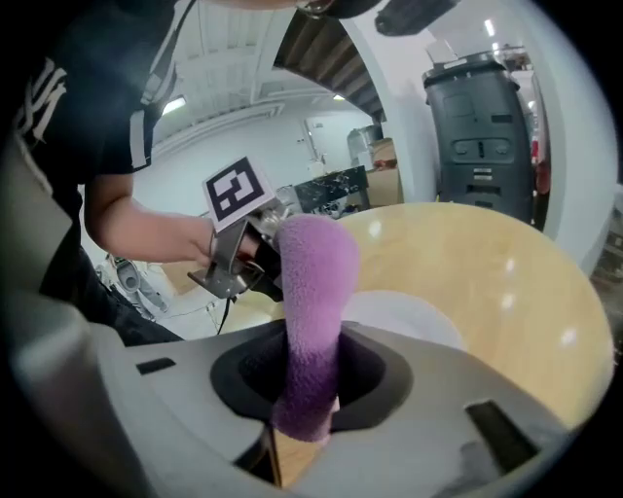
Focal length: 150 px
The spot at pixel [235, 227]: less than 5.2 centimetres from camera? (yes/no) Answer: No
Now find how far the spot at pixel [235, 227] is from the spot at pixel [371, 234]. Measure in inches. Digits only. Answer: 10.5
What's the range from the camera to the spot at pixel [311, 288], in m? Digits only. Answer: 0.087
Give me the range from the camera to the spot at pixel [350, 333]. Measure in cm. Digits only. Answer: 8.2
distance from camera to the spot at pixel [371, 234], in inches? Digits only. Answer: 11.9
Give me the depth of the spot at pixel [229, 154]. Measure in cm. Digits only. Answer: 225.6
